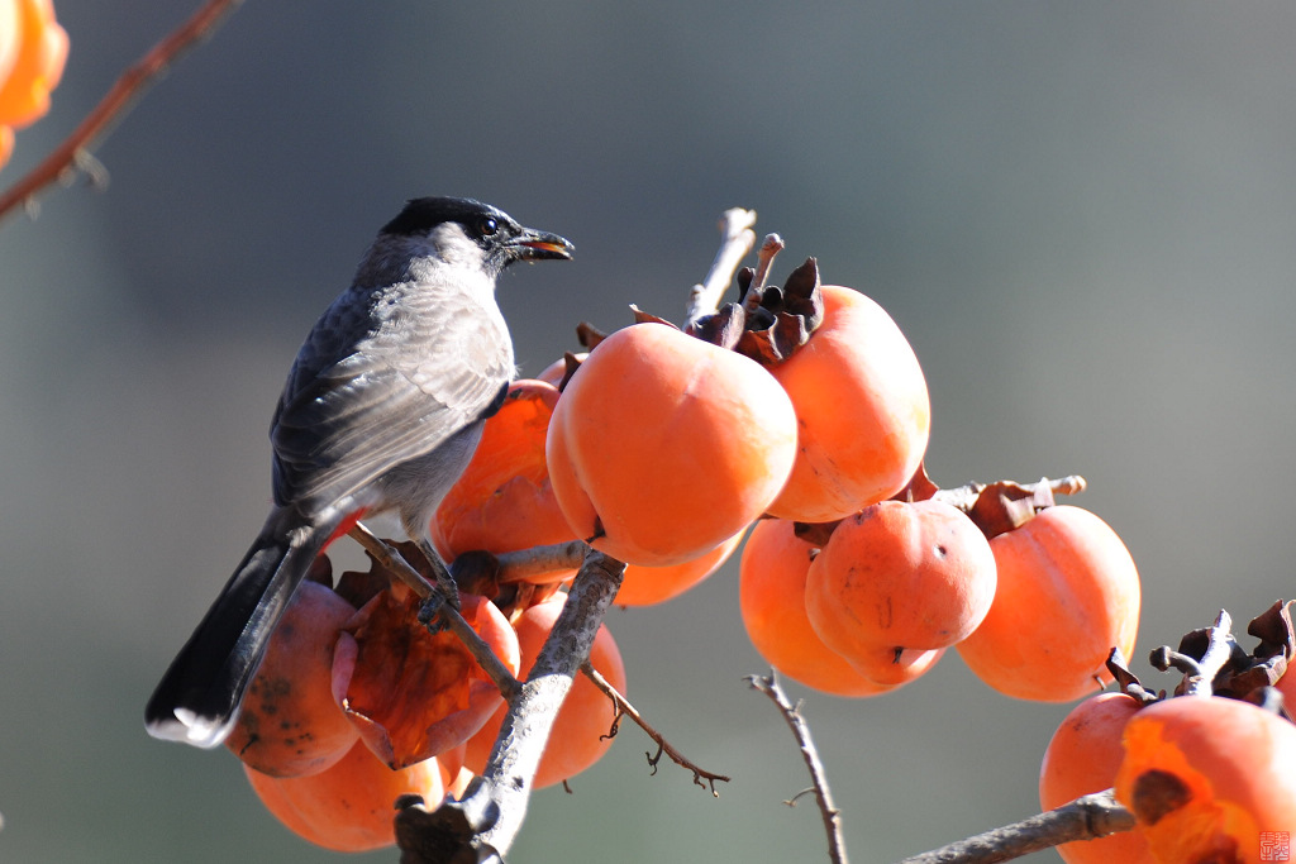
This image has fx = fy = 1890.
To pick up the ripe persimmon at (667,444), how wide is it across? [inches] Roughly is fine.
2
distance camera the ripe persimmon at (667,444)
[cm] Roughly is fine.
42
